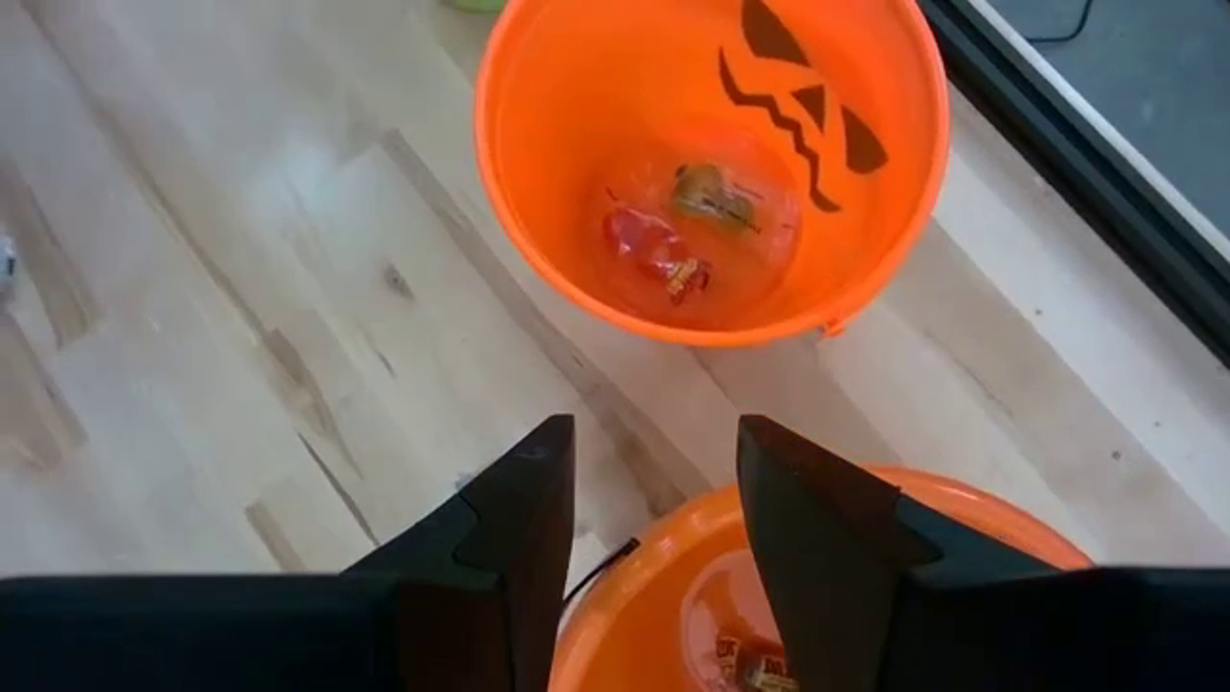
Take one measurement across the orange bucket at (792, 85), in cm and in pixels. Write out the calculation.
Real size ≈ 13.8 cm
Edges: (481, 173), (940, 173)
Size in the image = 940 − 481 = 459 px
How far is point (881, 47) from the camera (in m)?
0.21
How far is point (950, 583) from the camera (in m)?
0.06
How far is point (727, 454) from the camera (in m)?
0.29
